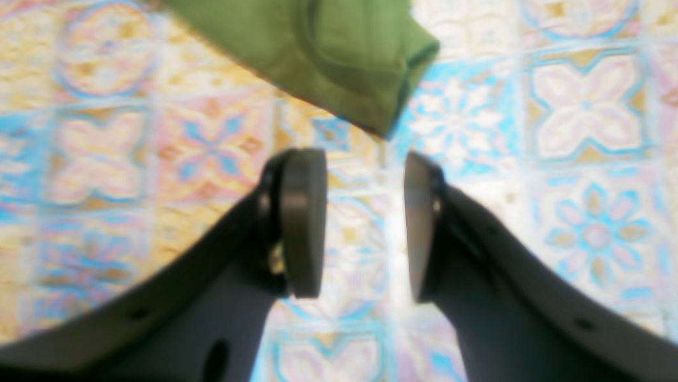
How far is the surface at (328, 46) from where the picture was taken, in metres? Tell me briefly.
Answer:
Looks like 0.247 metres.
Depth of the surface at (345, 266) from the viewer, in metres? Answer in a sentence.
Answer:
Its depth is about 0.236 metres.
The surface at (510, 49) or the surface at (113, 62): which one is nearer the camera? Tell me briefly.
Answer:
The surface at (510, 49), by the look of it.
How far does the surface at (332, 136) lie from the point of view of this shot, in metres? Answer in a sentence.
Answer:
The camera is 0.245 metres from the surface at (332, 136).
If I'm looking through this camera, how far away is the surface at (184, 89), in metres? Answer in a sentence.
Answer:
The depth is 0.263 metres.
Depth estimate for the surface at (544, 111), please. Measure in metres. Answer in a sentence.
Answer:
That's 0.227 metres.
